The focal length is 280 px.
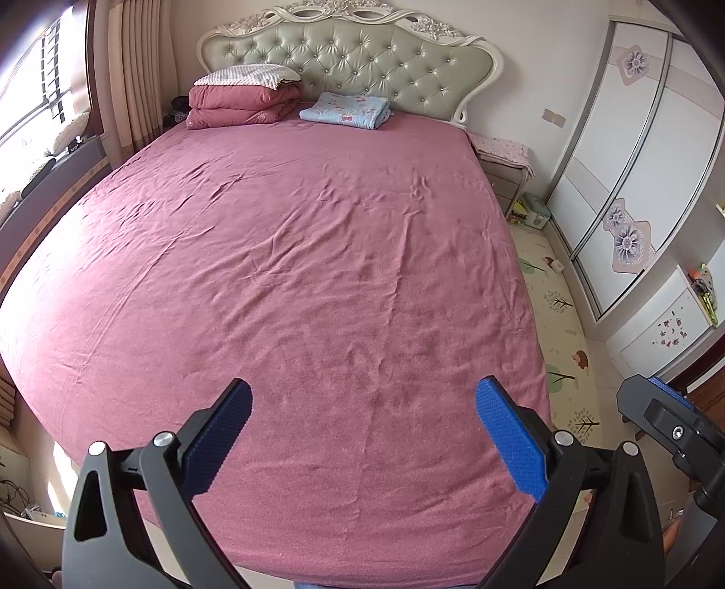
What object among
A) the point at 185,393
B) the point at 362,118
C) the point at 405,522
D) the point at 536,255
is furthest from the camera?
the point at 536,255

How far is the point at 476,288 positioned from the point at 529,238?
4.990 feet

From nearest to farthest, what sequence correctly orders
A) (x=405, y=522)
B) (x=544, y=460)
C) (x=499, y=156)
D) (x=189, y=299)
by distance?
(x=544, y=460)
(x=405, y=522)
(x=189, y=299)
(x=499, y=156)

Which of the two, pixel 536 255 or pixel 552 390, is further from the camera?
pixel 536 255

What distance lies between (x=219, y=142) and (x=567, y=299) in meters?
2.186

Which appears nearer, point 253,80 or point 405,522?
point 405,522

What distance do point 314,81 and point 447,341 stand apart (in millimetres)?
1842

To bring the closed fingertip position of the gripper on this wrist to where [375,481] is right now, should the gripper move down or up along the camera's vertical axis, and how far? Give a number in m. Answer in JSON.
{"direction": "down", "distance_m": 0.234}

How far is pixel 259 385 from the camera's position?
436mm

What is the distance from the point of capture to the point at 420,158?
1075 millimetres

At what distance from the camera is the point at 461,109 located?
1.435 metres

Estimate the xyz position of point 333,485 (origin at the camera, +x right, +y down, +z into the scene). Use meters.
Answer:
(-0.045, 0.272, 0.349)

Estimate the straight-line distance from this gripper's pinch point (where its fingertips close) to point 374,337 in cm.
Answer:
39.3

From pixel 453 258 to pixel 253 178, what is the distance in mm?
710

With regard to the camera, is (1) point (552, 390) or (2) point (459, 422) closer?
(2) point (459, 422)

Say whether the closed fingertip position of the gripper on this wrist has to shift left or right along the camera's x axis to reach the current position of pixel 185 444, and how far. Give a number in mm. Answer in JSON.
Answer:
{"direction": "left", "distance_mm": 57}

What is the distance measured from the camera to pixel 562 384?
1064mm

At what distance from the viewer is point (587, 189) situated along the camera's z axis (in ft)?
4.316

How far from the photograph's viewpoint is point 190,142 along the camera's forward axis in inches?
43.43

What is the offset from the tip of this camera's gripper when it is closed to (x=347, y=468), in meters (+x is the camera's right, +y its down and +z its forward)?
(-0.024, 0.215, 0.238)

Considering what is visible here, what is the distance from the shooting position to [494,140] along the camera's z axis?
1.597 m

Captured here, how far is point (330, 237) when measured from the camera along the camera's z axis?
68.2 centimetres

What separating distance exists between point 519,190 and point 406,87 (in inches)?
40.17

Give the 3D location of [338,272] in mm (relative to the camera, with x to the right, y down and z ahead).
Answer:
(-56, -67, 614)

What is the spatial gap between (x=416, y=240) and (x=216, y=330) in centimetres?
52.5

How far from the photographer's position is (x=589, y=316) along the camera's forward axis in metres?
1.264

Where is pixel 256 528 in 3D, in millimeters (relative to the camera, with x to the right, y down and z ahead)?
(-157, 331, 286)
